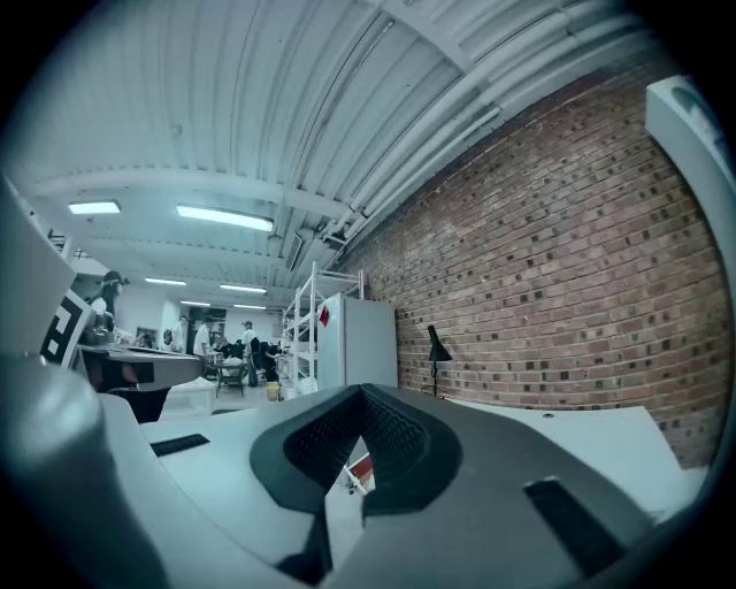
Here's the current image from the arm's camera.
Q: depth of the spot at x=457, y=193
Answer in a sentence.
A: From where the picture was taken, the spot at x=457, y=193 is about 112 cm away.
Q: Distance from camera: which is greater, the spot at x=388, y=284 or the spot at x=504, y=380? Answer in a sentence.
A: Of the pair the spot at x=388, y=284 and the spot at x=504, y=380, the one farther out is the spot at x=388, y=284.
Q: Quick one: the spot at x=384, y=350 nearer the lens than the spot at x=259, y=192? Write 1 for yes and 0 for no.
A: 1
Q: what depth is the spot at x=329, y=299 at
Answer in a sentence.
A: From where the picture was taken, the spot at x=329, y=299 is about 140 cm away.
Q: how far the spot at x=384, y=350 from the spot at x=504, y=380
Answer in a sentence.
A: The estimated distance from the spot at x=504, y=380 to the spot at x=384, y=350 is 87 cm.
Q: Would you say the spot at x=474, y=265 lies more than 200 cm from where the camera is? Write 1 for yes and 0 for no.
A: 0
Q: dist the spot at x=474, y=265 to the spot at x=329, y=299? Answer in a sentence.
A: Measured in 3D, the distance from the spot at x=474, y=265 to the spot at x=329, y=299 is 109 cm.
